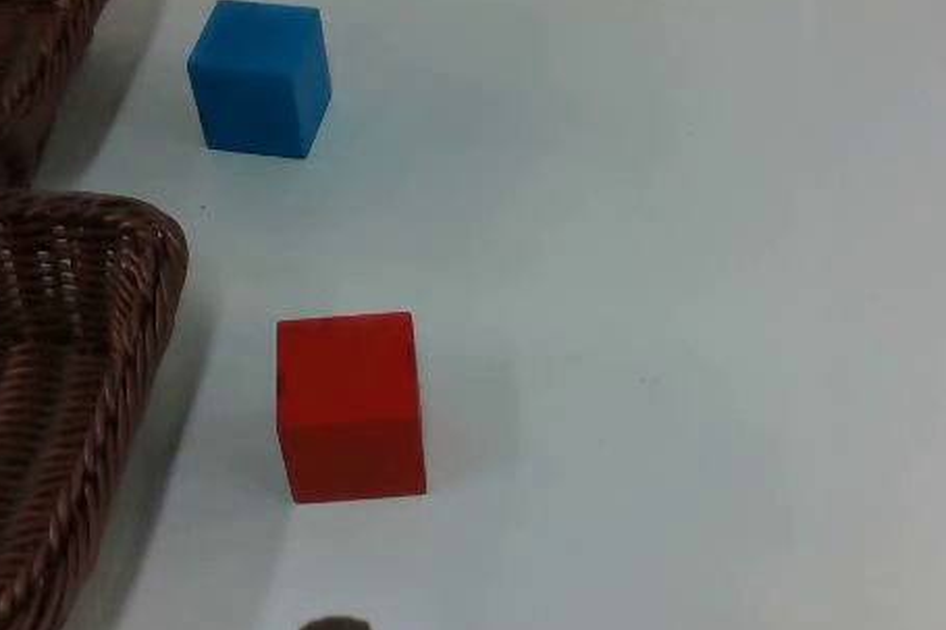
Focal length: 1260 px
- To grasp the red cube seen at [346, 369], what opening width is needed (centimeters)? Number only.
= 4.8
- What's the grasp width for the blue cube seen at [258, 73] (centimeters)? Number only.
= 6.9
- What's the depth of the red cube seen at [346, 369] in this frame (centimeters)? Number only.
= 44.3
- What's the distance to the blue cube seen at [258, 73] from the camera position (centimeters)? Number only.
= 55.5
